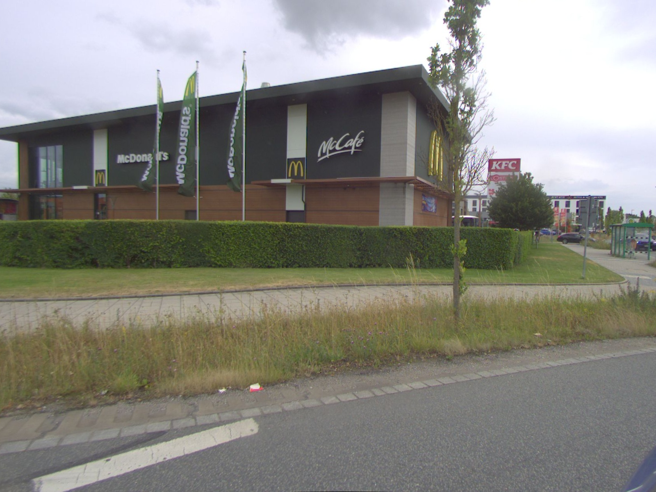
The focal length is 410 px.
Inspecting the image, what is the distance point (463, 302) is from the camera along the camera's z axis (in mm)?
6586

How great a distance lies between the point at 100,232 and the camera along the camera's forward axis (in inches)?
530

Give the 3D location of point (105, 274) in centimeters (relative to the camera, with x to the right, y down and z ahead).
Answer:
(-627, 78, 1177)

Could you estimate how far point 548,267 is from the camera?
17785 mm

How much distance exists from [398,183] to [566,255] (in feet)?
42.1

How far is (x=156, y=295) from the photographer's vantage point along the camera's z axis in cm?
860

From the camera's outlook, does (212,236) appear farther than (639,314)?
Yes

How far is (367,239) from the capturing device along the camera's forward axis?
1548 centimetres

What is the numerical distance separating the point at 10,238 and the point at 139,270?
458cm

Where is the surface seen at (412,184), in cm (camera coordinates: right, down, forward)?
(482, -333, 2287)

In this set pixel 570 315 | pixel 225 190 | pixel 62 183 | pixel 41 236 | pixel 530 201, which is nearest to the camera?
pixel 570 315

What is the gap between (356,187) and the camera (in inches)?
917

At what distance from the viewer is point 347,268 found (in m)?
14.6

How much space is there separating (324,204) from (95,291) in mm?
16496

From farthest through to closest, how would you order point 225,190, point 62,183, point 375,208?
1. point 62,183
2. point 225,190
3. point 375,208

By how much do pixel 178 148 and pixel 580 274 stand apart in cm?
2082

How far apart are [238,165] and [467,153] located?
666 inches

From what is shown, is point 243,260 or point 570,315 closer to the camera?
point 570,315

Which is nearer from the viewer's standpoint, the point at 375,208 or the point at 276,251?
the point at 276,251

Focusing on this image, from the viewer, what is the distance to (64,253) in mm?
13454

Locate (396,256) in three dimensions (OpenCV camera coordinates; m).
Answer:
(2.68, 0.38, 15.78)

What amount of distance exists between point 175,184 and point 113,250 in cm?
1509

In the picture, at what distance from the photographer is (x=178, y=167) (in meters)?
23.2
